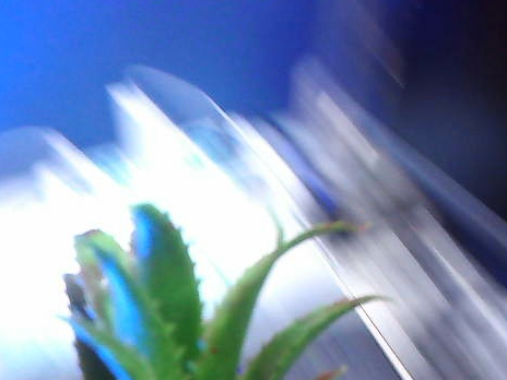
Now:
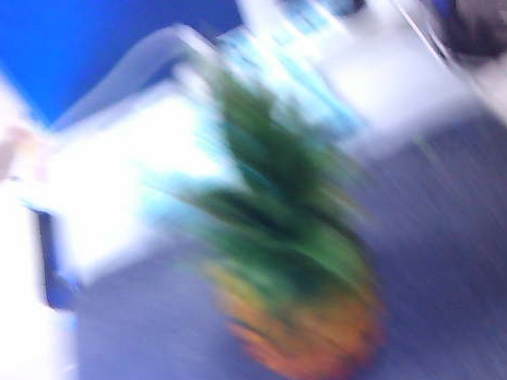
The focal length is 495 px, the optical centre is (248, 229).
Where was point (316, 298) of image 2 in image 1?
out of view
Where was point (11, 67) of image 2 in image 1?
out of view
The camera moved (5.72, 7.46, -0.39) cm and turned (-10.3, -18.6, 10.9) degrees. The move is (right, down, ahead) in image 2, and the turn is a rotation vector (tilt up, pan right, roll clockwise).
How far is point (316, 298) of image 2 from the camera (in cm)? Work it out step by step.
Match in image 1: out of view, so can't triangulate
Estimated depth ≈ 26.9 cm
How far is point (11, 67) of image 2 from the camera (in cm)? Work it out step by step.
Match in image 1: out of view, so can't triangulate
Estimated depth ≈ 57.1 cm
